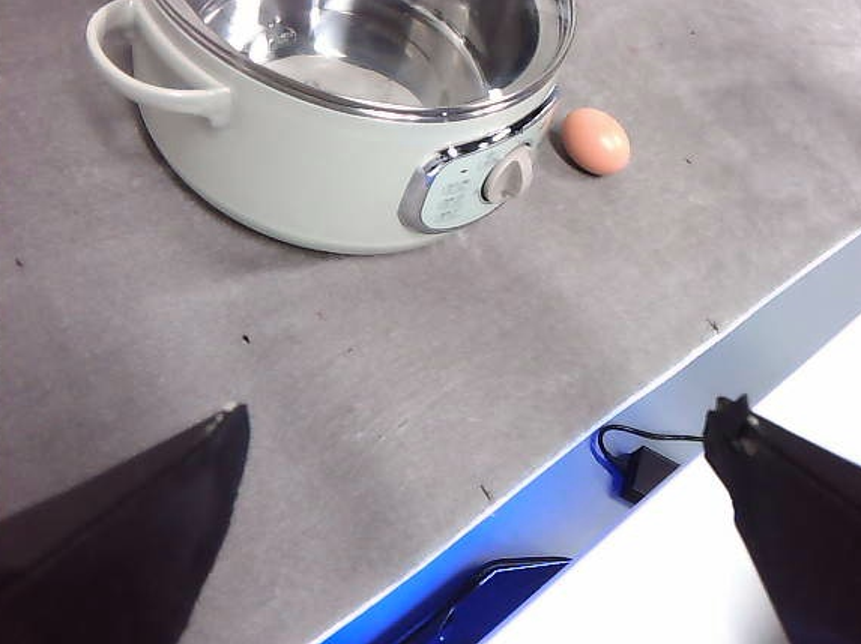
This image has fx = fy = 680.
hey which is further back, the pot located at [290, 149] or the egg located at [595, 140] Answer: The egg
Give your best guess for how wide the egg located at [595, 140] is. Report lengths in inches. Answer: 2.5 inches
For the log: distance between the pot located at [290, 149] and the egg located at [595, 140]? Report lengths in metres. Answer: 0.270 metres
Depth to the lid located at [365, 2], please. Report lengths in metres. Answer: 0.473 metres
